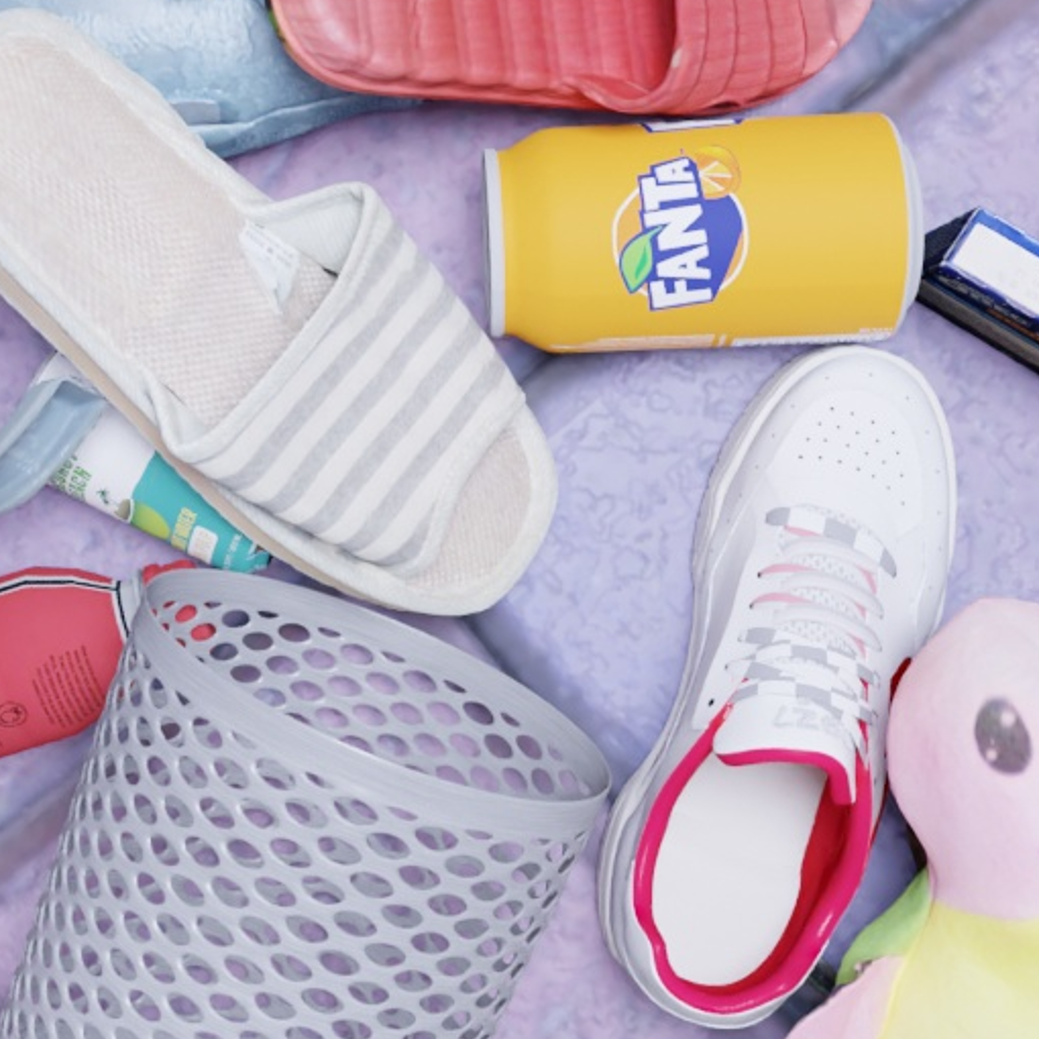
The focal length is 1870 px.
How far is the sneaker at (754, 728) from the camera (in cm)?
62.1
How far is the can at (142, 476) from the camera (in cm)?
67.2
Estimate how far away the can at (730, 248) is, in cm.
65.0
